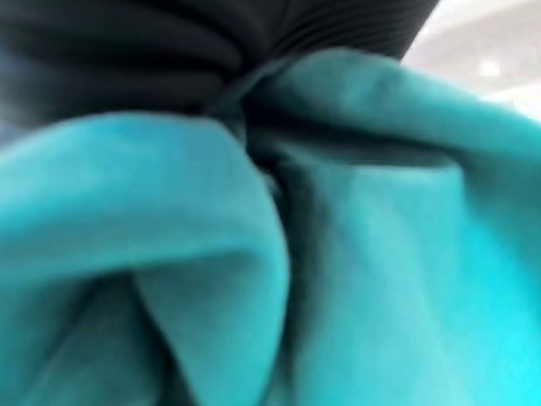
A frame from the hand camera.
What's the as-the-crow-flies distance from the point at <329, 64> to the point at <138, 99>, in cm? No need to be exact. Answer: 5 cm
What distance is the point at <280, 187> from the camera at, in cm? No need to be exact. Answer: 6 cm
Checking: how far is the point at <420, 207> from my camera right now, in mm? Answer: 66 mm
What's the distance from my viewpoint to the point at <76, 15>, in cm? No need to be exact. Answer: 5 cm
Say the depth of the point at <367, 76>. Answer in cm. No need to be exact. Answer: 7 cm
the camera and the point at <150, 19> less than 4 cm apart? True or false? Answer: False
